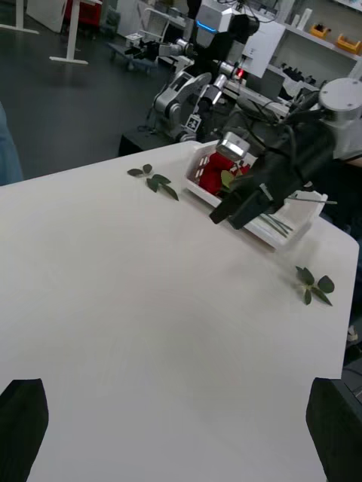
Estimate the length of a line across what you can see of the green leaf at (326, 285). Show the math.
Real size ≈ 4.3 cm
Edges: (320, 279), (333, 292)
Size in pixels = √((333 - 320)² + (292 - 279)²) = 18 px
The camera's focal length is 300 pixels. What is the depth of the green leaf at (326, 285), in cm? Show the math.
Distance = focal length · real size / size in pixels = 300 · 4.3 / 18 = 71.7 cm
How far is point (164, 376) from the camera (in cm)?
41.5
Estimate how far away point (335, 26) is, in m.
4.306
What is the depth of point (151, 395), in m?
0.391
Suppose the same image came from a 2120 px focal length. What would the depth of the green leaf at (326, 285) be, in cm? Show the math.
Distance = focal length · real size / size in pixels = 2120 · 4.3 / 18 = 506.4 cm
